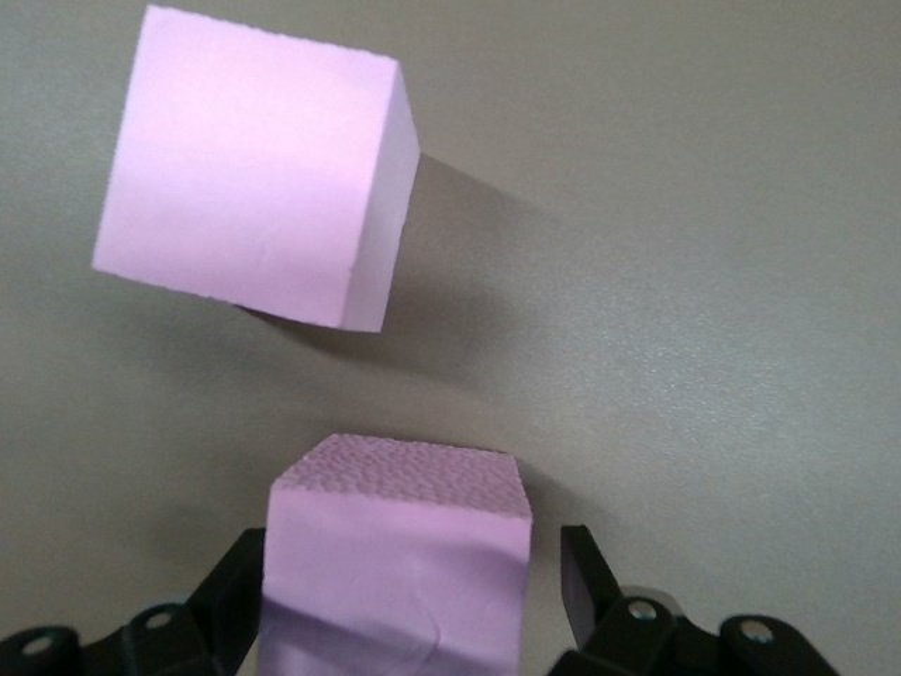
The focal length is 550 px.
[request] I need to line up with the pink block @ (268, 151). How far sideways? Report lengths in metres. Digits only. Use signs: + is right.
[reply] -0.031
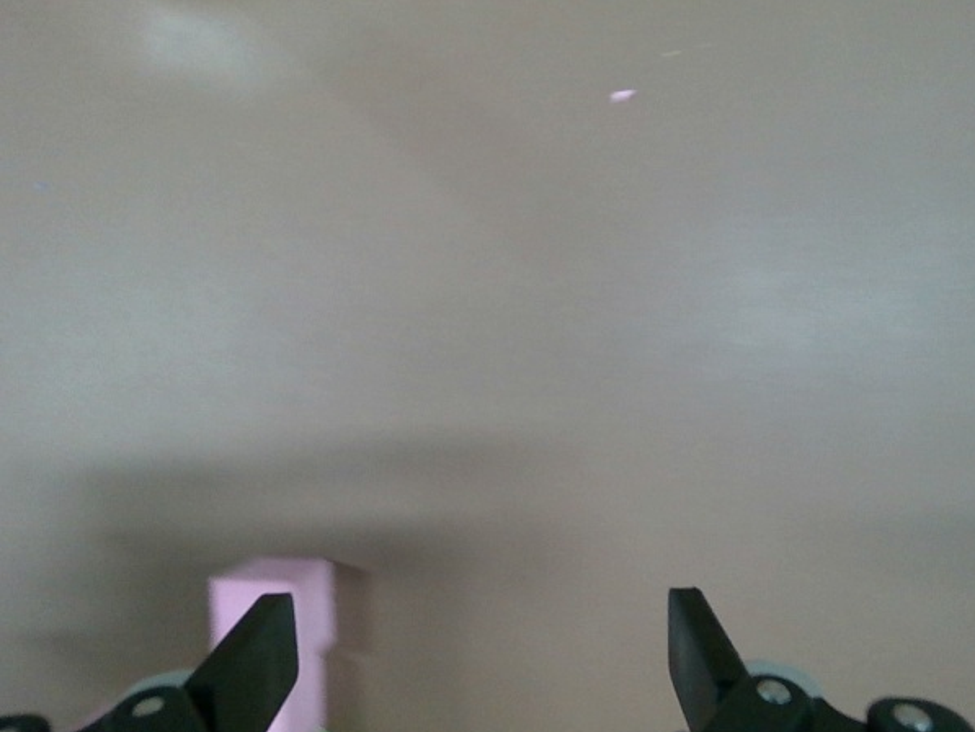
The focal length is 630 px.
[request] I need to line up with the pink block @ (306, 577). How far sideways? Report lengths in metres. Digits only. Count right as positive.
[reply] -0.142
